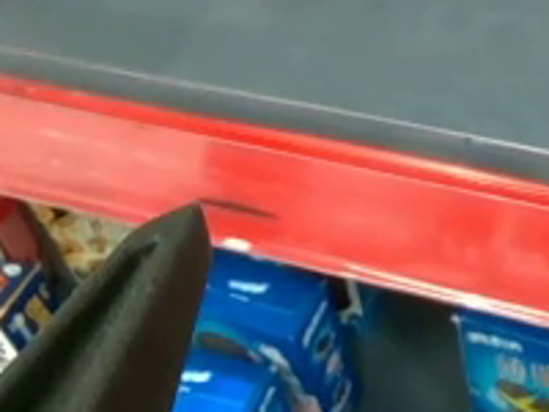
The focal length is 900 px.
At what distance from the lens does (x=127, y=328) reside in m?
0.101

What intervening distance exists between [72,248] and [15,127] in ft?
1.399

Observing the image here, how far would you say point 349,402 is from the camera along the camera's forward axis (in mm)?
630

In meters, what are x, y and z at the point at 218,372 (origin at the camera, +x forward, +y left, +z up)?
(0.549, 0.031, -0.099)

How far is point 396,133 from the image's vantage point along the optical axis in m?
0.261

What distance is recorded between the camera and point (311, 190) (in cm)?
27.2

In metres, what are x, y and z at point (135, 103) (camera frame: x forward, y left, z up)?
(0.302, 0.041, 0.032)

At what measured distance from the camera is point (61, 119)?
1.024 ft

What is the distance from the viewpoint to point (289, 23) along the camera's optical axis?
12.15 inches

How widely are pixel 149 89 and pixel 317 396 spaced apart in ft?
1.091

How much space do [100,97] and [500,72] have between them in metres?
0.127

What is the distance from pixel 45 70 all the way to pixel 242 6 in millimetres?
67

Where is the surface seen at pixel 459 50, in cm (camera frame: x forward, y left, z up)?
(27.8, -5.8, 4.9)

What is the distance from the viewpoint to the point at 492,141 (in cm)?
24.6

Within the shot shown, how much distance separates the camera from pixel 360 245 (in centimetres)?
27.2

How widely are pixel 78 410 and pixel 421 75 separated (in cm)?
20.4

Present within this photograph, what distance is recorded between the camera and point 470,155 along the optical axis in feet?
0.822
